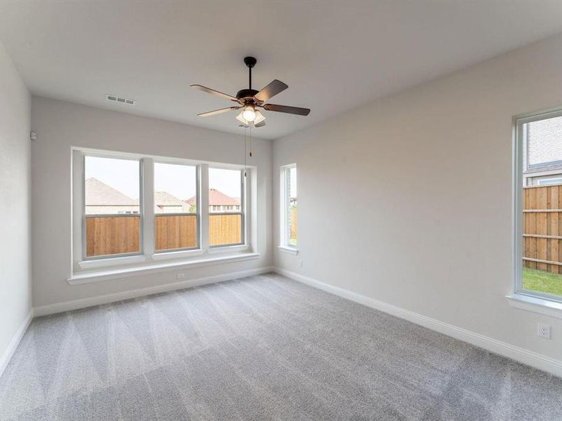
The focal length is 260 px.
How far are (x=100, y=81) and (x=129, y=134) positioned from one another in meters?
1.15

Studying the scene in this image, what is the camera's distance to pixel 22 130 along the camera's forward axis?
3169 millimetres

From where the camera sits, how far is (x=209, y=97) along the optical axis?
3.58m

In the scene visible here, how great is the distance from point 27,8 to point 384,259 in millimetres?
4250

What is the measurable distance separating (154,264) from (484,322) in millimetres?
4692

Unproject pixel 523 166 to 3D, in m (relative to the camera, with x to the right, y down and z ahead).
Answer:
(2.33, -0.42, 2.41)

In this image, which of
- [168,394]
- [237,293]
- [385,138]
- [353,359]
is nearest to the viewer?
[168,394]

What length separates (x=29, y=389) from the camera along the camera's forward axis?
7.19ft

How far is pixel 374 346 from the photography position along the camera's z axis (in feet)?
8.79

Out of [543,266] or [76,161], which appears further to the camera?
[76,161]

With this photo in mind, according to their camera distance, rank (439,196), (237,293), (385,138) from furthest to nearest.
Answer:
(237,293) → (385,138) → (439,196)

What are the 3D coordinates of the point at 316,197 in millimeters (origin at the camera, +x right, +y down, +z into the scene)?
(649, -234, 4686)

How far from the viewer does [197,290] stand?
4.56 metres

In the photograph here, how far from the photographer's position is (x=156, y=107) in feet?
12.9

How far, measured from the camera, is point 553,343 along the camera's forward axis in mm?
2154

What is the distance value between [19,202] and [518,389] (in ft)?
16.7

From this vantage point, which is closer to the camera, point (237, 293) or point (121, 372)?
point (121, 372)

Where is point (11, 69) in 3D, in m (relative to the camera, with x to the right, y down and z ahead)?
(-2.69, -1.41, 2.77)

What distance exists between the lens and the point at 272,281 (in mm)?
5033

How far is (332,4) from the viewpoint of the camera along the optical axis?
1.92m

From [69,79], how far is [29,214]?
1.76 metres

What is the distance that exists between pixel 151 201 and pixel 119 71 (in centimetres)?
222
